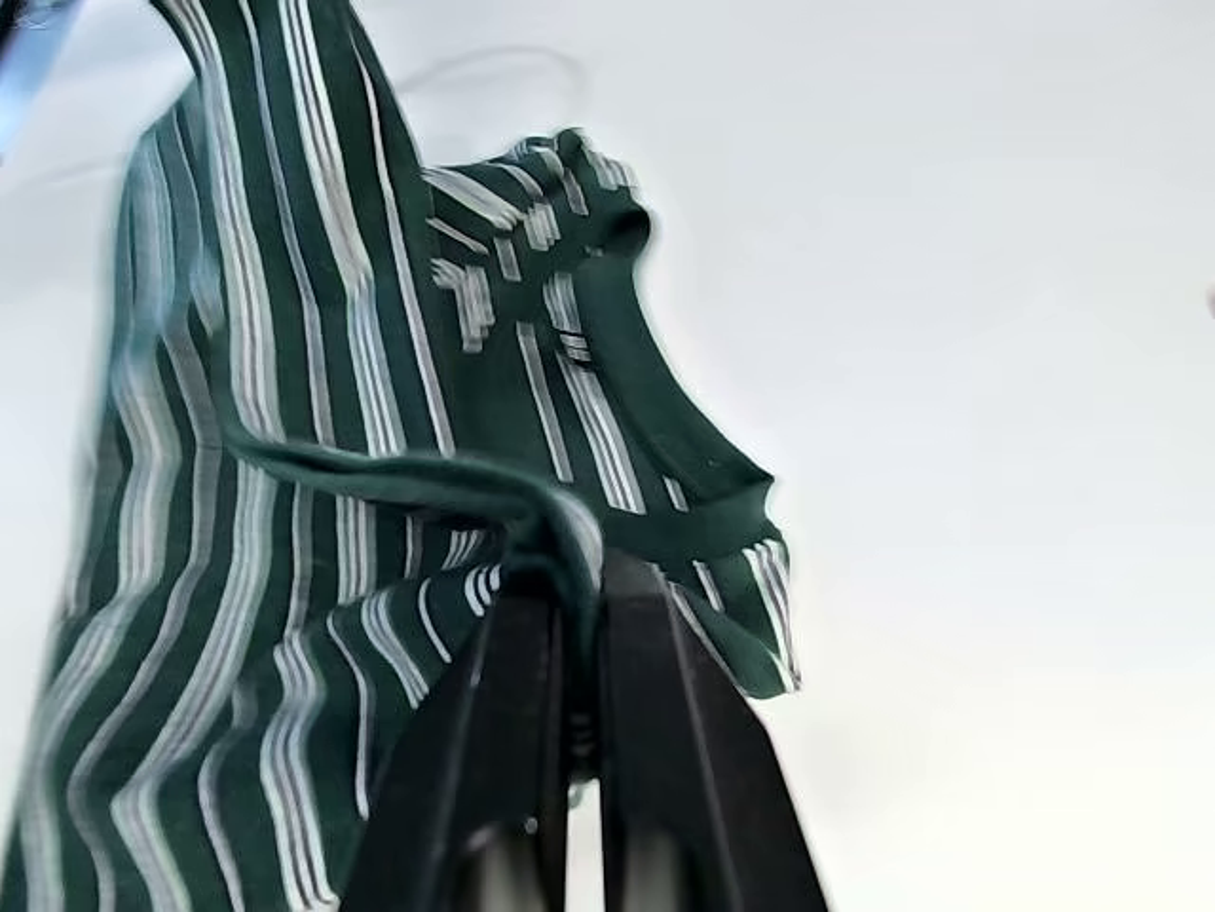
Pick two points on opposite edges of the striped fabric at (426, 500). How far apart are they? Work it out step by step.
Physical span: about 26.3 cm
Edges: (96, 442), (786, 564)
Span in the image = sqrt((786 - 96)^2 + (564 - 442)^2) = 701 px
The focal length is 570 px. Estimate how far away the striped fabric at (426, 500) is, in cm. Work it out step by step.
Distance from the camera = focal length * physical span / span in the image = 570 * 26.3 / 701 = 21.4 cm
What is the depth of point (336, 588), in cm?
18.3
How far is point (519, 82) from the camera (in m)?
0.323
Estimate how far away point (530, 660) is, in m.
0.065
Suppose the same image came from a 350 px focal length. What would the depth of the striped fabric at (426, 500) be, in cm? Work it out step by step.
Distance from the camera = focal length * physical span / span in the image = 350 * 26.3 / 701 = 13.1 cm
